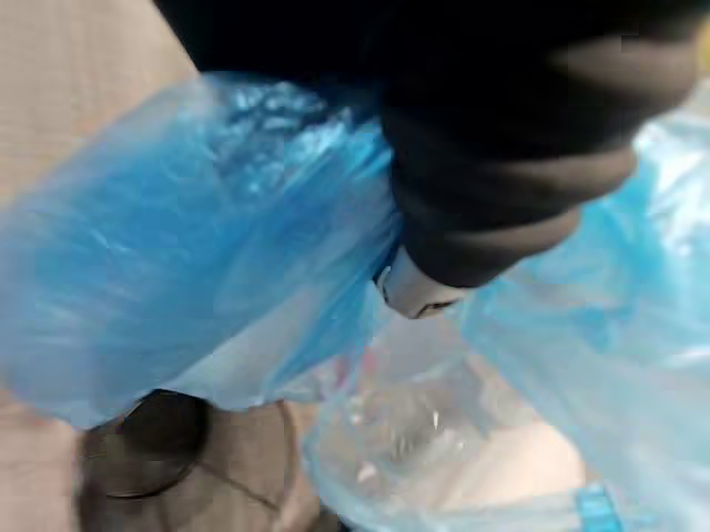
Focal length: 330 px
Operator: Say the depth of the bag at (201, 233). (in meters)
Robot: 0.07 m
Operator: How far are the point at (36, 208) and the point at (256, 205) from each other, in meters?
Robot: 0.04 m
Operator: What's the straight distance from the point at (660, 341) over to the bag at (201, 233), in meters?
Robot: 0.14 m
Operator: Depth reading at the point at (256, 205), in meters?
Robot: 0.08 m
Operator: Tell me the distance from the viewpoint to the point at (568, 262). (in meters)
Robot: 0.11 m
Operator: Checking: how far is the point at (660, 341) from my camera right now, in meters?
Robot: 0.11 m
Operator: Which is further into the scene, the point at (182, 368) or the point at (36, 208)?
Robot: The point at (182, 368)
Operator: The point at (204, 294) is how far from the camera, in meters?
Robot: 0.08 m
